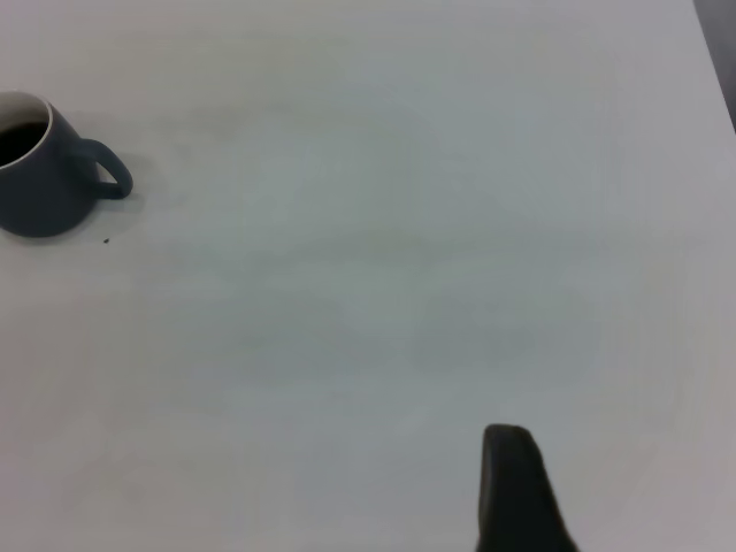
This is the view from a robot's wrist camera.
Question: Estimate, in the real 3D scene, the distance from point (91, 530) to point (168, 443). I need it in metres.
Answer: approx. 0.071 metres

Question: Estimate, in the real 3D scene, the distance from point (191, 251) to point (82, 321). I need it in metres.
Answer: approx. 0.099 metres

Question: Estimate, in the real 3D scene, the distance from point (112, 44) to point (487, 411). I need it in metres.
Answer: approx. 0.511 metres

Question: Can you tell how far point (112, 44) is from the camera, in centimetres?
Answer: approx. 69.9 centimetres

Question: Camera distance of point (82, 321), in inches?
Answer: approx. 21.3 inches

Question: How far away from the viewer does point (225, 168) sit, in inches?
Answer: approx. 24.1 inches

